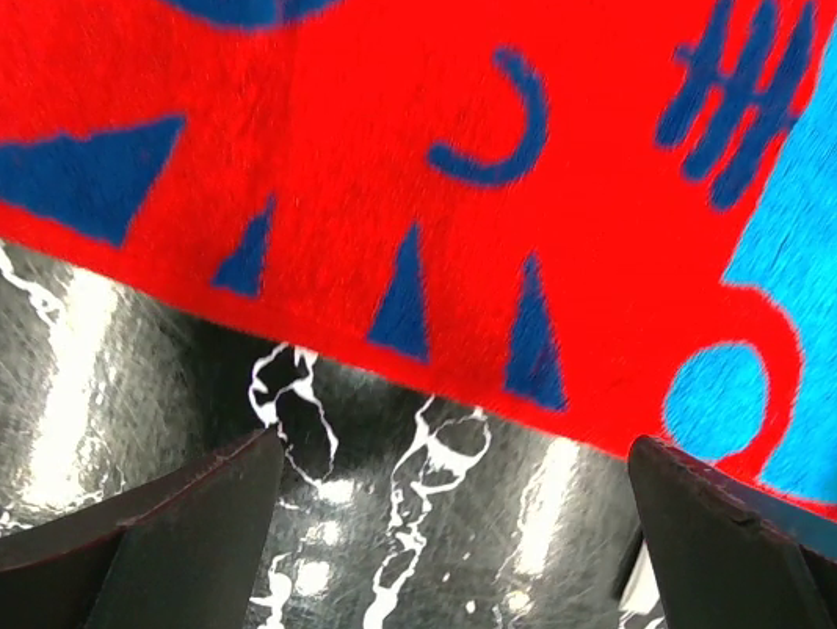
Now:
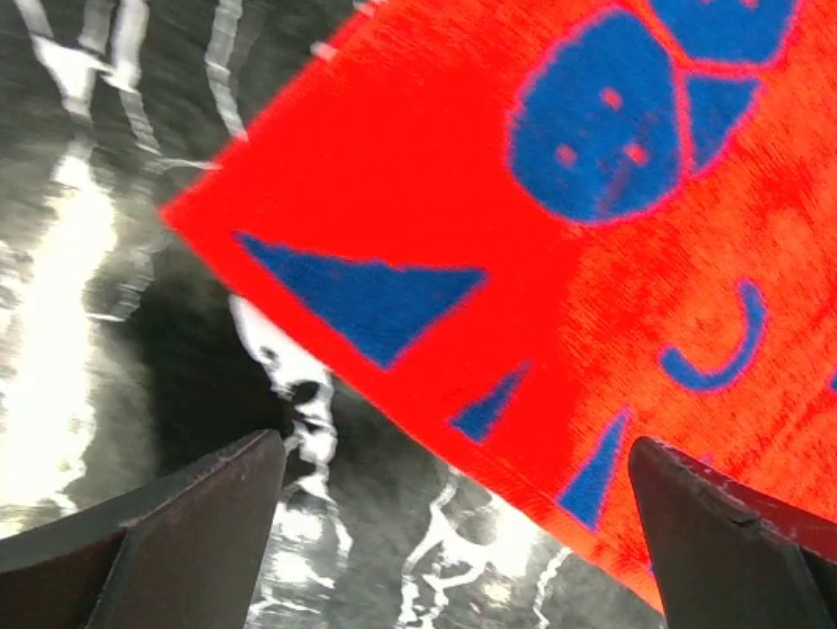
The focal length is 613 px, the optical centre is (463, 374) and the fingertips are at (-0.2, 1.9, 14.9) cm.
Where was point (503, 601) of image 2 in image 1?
[488, 507]
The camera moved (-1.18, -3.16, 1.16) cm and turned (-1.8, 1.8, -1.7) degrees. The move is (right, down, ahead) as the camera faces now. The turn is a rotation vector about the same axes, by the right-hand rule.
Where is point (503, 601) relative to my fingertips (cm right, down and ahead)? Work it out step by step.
Match in image 1: (488, 507)
Lens distortion: small
With the camera's turn undone = (488, 507) rotated by (1.8, -1.8, 1.7) degrees = (465, 487)
Shift in y = 487 - 601 = -114 px
Pixels from centre = 487 - 374 = 113 px
Depth = (focal length × move down - pixels from centre × move ahead) / shift = (613 × (-3.16) - 113 × 1.16) / (-114) = (-1937.08 - 131.08) / (-114) = -2068.16 / (-114) = 18.1 cm
Right of the camera = (x - centre x) × depth / focal length = (503 - 463) × 18.1 / 613 = 1.2 cm
Down from the camera = (y - centre y) × depth / focal length = (601 - 374) × 18.1 / 613 = 6.7 cm
From the fingertips = (right, down, depth) - fingertips = (1.2, 6.7, 18.1) - (-0.2, 1.9, 14.9) = (1.4, 4.8, 3.2) cm
If I closed now, would that point be between the fingertips? no
